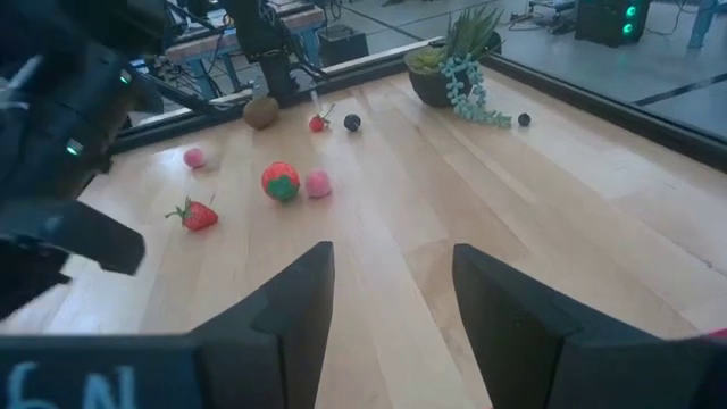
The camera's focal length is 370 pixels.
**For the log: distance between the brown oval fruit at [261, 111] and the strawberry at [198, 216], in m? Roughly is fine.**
~0.26 m

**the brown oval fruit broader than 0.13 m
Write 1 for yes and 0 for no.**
0

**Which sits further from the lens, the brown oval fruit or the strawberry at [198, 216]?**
the brown oval fruit

